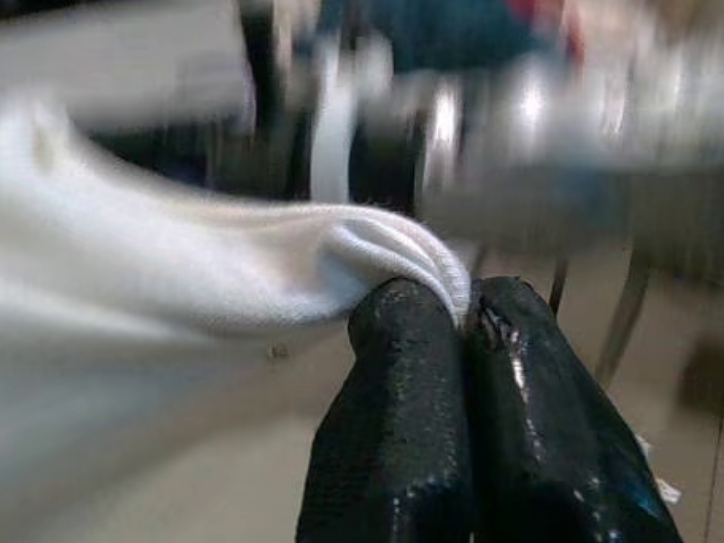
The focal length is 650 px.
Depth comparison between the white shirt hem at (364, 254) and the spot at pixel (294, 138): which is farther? The spot at pixel (294, 138) lies farther out.
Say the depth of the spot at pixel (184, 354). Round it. Roughly 11 centimetres.
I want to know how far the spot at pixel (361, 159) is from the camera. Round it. Close to 22 centimetres.
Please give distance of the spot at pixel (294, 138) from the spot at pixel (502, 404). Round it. Looks like 16 centimetres.
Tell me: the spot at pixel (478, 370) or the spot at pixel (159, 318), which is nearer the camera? Should be the spot at pixel (478, 370).
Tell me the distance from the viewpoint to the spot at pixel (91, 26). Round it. It's 90 centimetres away.
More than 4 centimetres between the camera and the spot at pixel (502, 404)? yes
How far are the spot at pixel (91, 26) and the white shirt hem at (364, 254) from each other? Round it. I'd say 95 centimetres.
